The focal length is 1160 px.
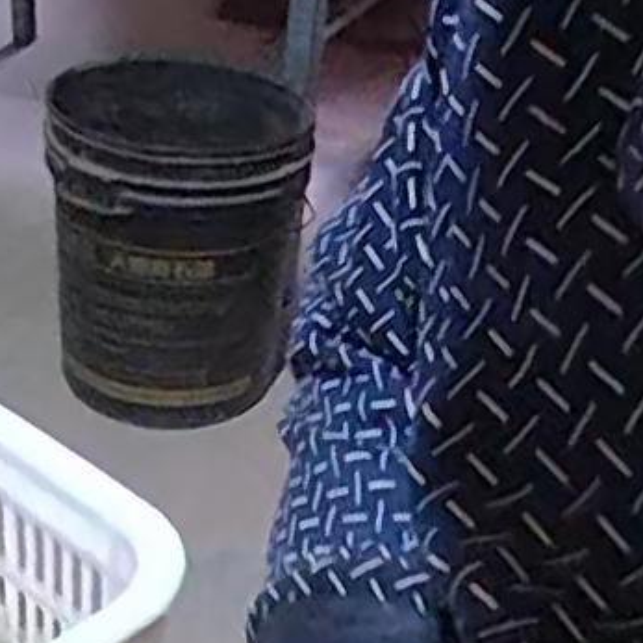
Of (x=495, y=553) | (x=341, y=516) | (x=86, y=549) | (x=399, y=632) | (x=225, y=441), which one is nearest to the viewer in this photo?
(x=495, y=553)

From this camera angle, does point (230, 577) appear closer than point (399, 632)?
No

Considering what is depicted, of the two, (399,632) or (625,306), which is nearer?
(625,306)

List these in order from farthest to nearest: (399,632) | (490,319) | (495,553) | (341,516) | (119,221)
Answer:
(119,221)
(341,516)
(399,632)
(490,319)
(495,553)

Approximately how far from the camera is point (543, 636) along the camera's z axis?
0.593ft

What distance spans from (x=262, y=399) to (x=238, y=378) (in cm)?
5.9

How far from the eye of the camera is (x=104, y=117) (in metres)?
1.470

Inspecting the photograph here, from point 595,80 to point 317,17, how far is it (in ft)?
4.983

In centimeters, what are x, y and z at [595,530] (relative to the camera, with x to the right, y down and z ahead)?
(4.8, 3.7, 20.6)

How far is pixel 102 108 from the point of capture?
4.801 ft

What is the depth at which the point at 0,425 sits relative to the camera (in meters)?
0.491

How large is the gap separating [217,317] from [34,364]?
310 mm

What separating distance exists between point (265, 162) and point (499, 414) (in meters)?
1.239

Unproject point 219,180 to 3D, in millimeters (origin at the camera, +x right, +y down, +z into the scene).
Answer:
(-125, -172, 1425)

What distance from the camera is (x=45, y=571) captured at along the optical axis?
1.664 feet

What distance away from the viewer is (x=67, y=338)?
1.396 metres

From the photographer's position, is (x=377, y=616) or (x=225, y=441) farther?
(x=225, y=441)

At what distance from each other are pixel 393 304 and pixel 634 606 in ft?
0.633

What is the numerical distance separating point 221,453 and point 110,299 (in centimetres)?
30.7

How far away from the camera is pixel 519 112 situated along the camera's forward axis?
23.2 centimetres

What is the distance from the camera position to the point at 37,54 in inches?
111.55

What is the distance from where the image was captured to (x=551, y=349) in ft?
0.715

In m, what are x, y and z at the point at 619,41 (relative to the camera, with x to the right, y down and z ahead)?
(0.055, -0.051, 0.222)
